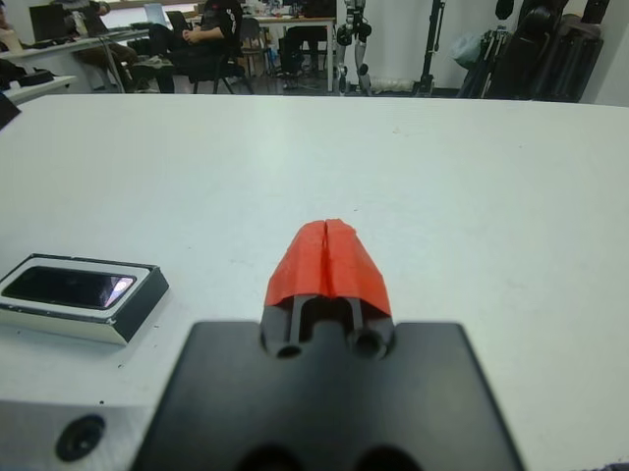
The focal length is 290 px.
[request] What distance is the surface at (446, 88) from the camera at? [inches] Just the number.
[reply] 109.2
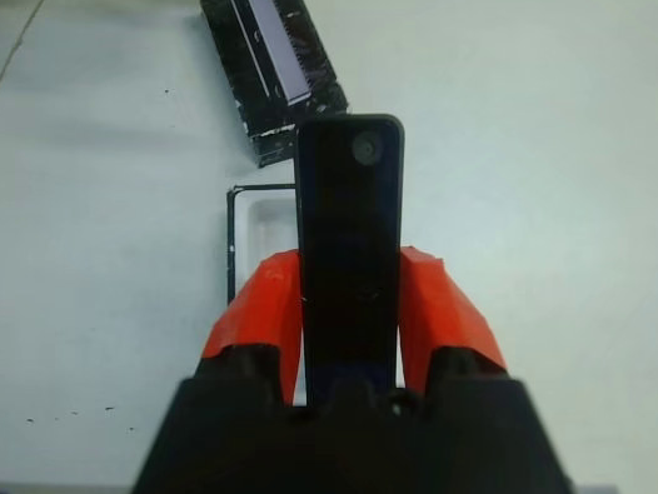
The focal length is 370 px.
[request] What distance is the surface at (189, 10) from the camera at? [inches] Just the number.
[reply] 9.7
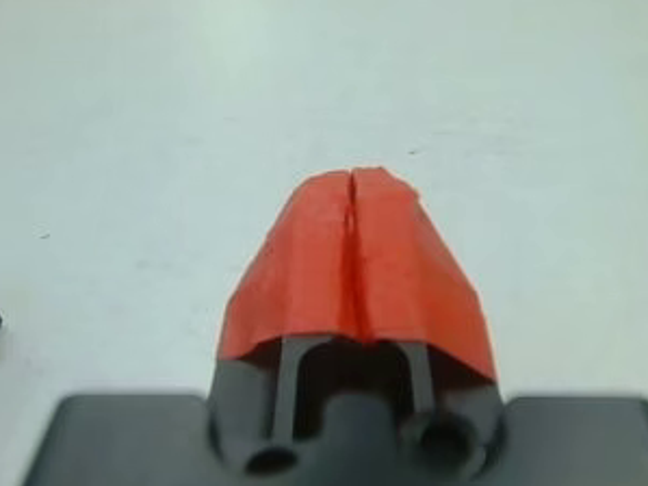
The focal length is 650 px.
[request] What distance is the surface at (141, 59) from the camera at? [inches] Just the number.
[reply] 14.2
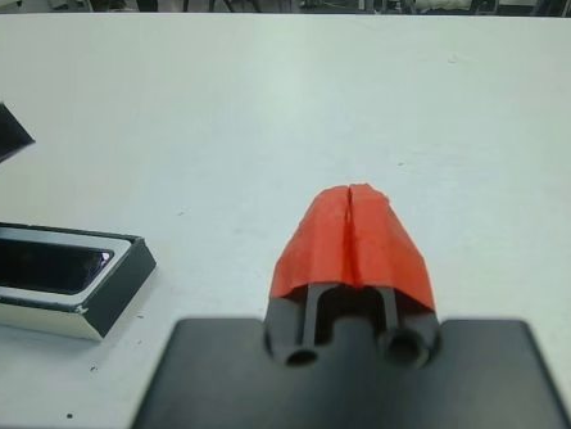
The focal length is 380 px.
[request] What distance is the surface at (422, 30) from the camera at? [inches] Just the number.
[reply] 20.2
